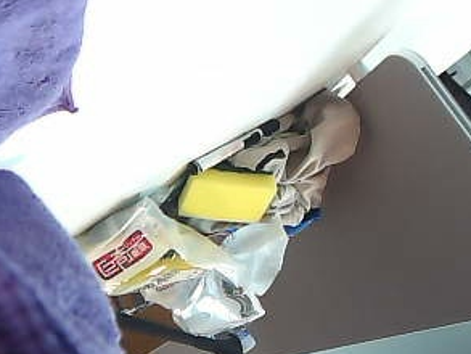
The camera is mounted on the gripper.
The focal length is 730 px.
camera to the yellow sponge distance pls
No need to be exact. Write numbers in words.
eighty-six centimetres
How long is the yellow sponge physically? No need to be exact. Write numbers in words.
eleven centimetres
